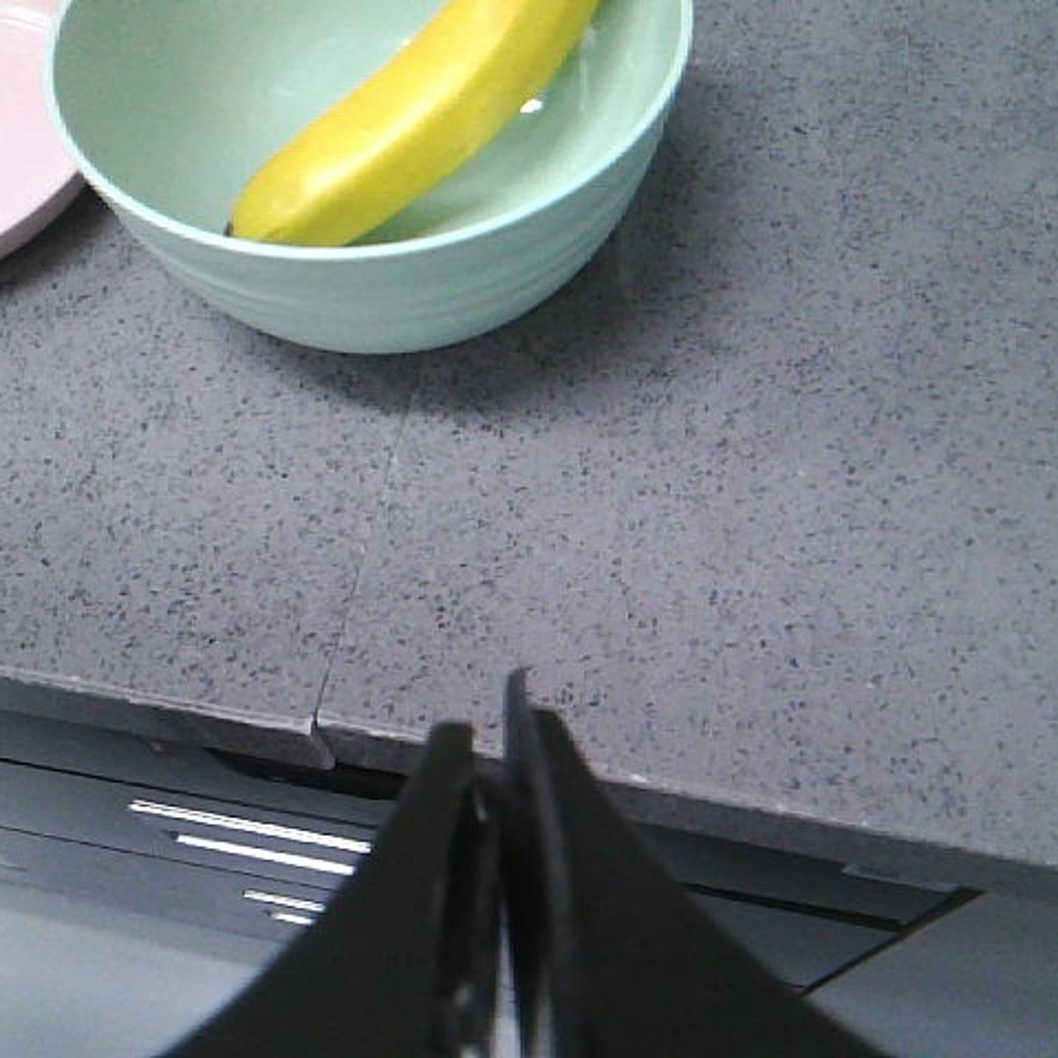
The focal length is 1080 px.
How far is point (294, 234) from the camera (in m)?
0.363
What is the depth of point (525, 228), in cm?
28.7
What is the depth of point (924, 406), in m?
0.359
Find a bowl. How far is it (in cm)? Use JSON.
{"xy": [173, 98], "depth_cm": 37.8}
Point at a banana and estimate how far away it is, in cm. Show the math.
Location: (413, 122)
Opposite edges: (374, 74), (457, 165)
Size in the image = √((457 - 374)² + (165 - 74)²) = 123 px
True size ≈ 4.0 cm
Depth = focal length × true size / size in the image = 1080 × 4.0 / 123 = 35.1 cm
